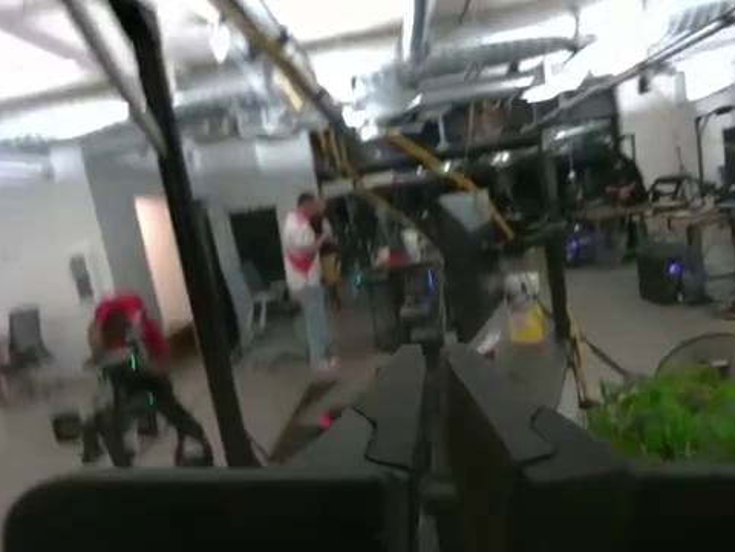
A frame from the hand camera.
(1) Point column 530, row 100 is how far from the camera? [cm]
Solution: 498.7 centimetres
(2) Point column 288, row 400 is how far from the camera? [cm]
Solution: 389.2 centimetres
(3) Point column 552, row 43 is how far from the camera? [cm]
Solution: 421.8 centimetres
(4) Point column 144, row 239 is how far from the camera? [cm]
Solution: 532.5 centimetres
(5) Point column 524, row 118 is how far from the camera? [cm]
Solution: 501.0 centimetres
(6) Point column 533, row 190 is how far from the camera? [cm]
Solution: 512.1 centimetres
